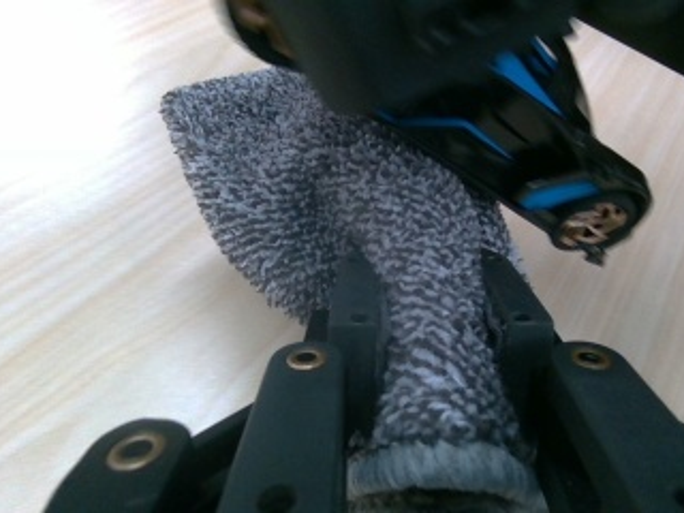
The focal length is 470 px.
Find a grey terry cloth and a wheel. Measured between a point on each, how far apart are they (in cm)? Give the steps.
Grey terry cloth: at (315, 187), depth ≈ 11.5 cm
Wheel: at (597, 219), depth ≈ 11.5 cm
Gap across the image ≈ 7.0 cm
Depth gap = 11.5 - 11.5 = 0.0 cm
Distance = √(gap across the image² + depth gap²) = √(7.0² + 0.0²) = 7.0 cm
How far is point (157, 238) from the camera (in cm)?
18.5
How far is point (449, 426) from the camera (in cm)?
7.2
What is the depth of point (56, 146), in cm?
19.9
